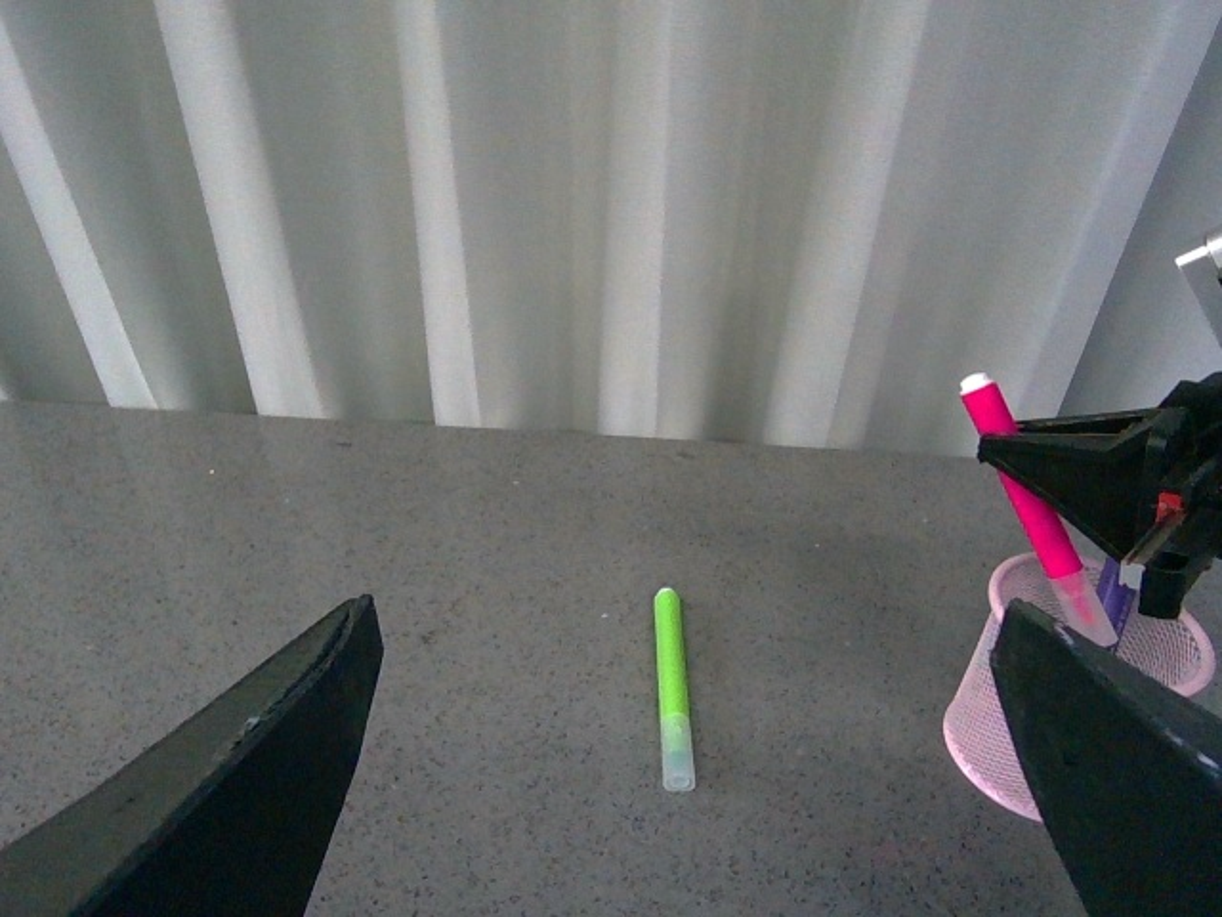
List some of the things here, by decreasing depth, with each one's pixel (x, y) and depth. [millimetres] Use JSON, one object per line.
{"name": "white curtain", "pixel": [764, 220], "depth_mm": 591}
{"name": "green marker", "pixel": [676, 744], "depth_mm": 382}

